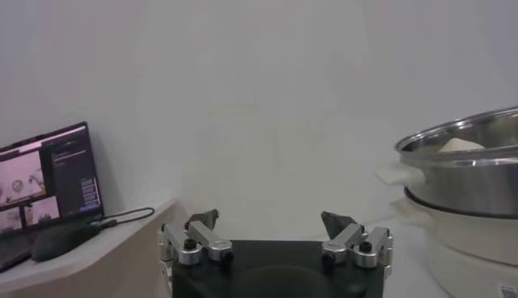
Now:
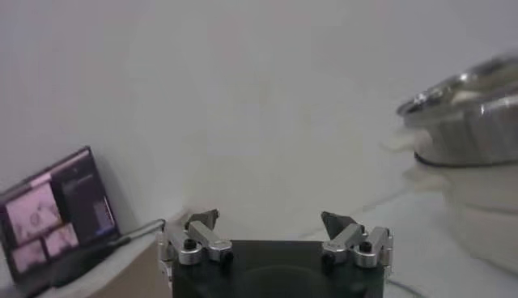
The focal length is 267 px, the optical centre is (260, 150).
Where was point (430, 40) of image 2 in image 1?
[434, 81]
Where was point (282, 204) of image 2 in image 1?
[268, 211]
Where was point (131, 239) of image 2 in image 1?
[117, 223]
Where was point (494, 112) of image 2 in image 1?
[485, 168]
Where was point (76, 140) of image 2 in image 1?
[74, 114]
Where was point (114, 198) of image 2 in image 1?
[103, 178]
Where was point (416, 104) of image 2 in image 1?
[413, 140]
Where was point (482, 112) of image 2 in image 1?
[474, 165]
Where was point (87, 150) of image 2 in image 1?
[83, 125]
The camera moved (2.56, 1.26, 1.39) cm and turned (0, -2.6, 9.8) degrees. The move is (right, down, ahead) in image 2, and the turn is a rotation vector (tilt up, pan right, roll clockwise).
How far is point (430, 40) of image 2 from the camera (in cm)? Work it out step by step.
In image 1: (434, 81)
Lens distortion: small
Without the rotation = (434, 81) rotated by (0, 2.6, -9.8) degrees = (437, 48)
Shift in y = 48 - 40 = 8 px, too small to triangulate
Estimated depth: about 59.3 cm
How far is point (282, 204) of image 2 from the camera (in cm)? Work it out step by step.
In image 1: (268, 211)
Lens distortion: small
Without the rotation = (268, 211) rotated by (0, 2.6, -9.8) degrees = (290, 208)
Shift in x = 290 - 282 = 8 px, too small to triangulate
Estimated depth: about 67.4 cm
